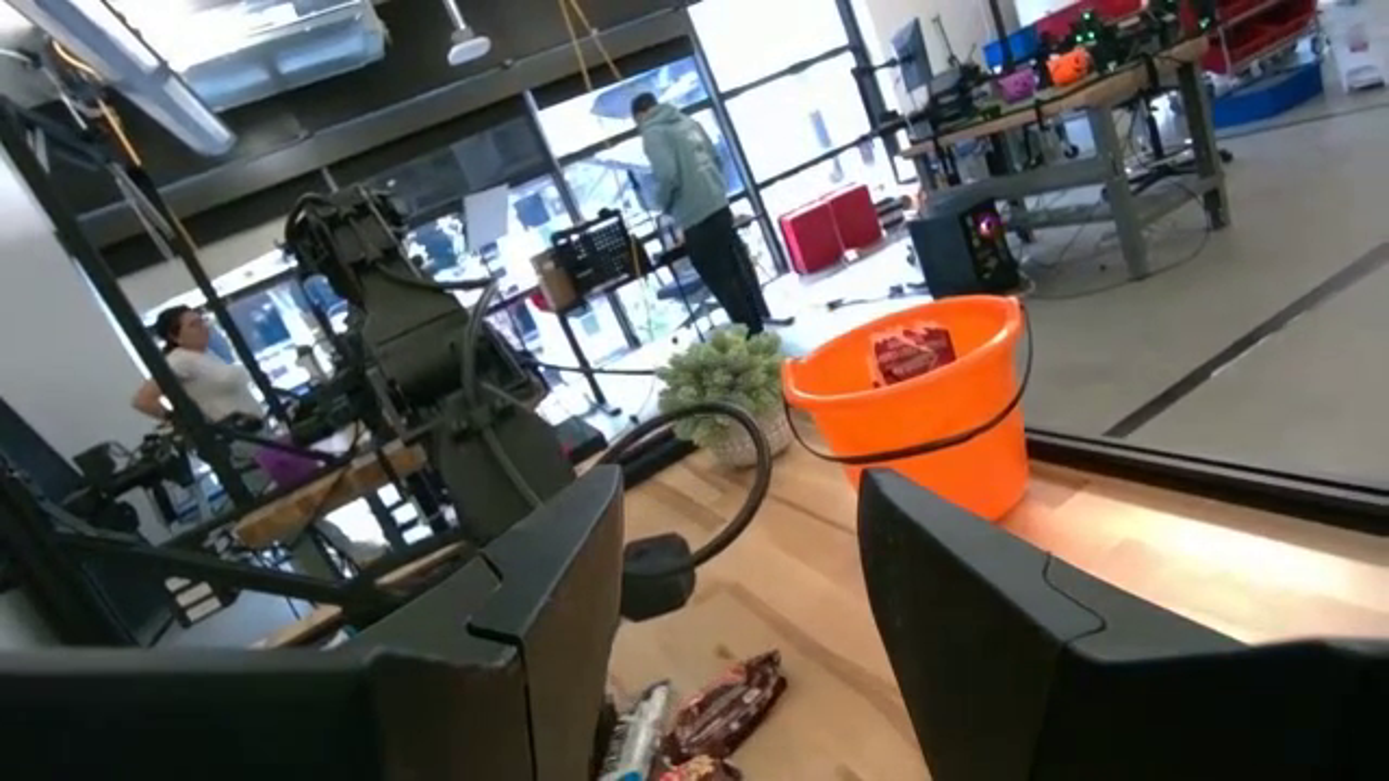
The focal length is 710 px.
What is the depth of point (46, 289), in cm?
319.5
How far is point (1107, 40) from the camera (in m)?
3.163
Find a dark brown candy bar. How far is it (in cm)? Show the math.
Location: (721, 714)
Edge pixels: (706, 688), (750, 733)
Size in the image = sqrt((750 - 706)^2 + (733 - 688)^2) = 63 px
Real size ≈ 3.5 cm
Distance = focal length * real size / size in the image = 710 * 3.5 / 63 = 39.4 cm
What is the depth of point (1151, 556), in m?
0.402
